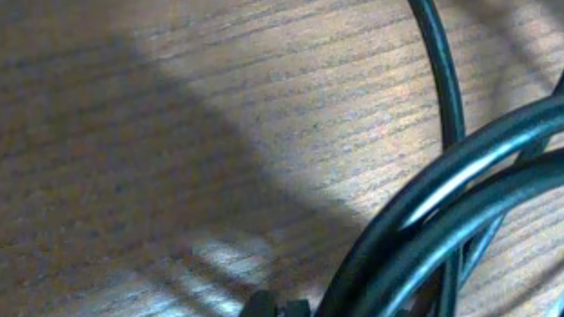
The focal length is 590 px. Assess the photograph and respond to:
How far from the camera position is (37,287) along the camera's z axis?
108 millimetres

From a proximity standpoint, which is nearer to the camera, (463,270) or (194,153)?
(194,153)

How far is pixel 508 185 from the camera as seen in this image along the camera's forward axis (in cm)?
8.3

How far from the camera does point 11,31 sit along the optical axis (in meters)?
0.104

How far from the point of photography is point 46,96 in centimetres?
10.7

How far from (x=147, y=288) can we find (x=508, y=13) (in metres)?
0.109

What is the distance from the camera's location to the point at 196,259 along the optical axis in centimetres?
11.9

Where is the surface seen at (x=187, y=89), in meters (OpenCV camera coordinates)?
(-0.018, -0.014, 0.117)

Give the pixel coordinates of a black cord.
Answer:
[526,136]

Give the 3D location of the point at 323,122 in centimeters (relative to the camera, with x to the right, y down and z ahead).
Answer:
(0.9, -0.8, 12.8)

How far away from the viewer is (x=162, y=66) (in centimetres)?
11.5

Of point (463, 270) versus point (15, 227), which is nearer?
point (15, 227)

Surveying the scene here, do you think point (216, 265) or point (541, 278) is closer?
point (216, 265)

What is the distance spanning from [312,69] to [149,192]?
0.043m

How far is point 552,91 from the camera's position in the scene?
15.5cm

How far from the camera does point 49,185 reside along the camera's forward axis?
0.108 meters

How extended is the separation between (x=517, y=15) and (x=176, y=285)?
4.21 inches
